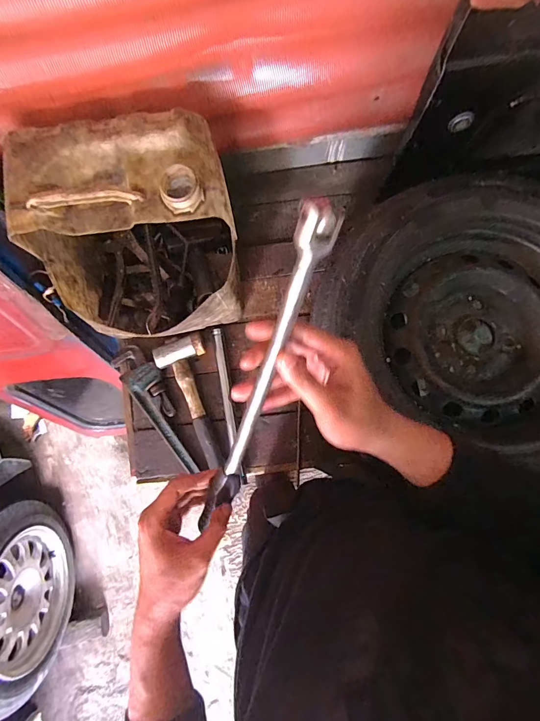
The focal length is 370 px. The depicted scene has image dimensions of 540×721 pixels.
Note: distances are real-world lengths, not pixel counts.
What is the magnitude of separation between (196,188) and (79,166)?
167 mm

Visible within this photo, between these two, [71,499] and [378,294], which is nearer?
[378,294]

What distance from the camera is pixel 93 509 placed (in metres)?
1.416

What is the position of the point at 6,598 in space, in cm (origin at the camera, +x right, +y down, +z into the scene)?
(-75.6, 68.0, 105.5)

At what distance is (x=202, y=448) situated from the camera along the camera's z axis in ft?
2.303

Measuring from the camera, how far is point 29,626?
1130 mm

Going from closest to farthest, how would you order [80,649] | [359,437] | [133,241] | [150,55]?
[359,437], [150,55], [133,241], [80,649]

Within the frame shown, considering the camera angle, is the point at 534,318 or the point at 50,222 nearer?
the point at 50,222

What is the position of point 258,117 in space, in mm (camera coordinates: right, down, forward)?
(-18, -384, 582)

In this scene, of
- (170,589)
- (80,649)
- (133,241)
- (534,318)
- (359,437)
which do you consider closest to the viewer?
(359,437)

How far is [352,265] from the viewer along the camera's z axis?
57.7 centimetres

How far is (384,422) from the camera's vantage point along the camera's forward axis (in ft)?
1.001

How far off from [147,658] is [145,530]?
10.5 centimetres

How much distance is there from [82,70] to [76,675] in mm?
1798

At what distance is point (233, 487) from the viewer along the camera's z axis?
374 mm

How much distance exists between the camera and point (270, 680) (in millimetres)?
267

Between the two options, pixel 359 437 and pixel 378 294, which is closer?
pixel 359 437

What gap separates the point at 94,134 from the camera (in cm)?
48.2

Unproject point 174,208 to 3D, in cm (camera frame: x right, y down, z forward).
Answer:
(-12.6, -20.2, 48.8)

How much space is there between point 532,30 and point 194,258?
21.77 inches

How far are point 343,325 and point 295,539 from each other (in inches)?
12.21

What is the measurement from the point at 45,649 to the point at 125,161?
1.448m

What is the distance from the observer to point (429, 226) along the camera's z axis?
603 millimetres
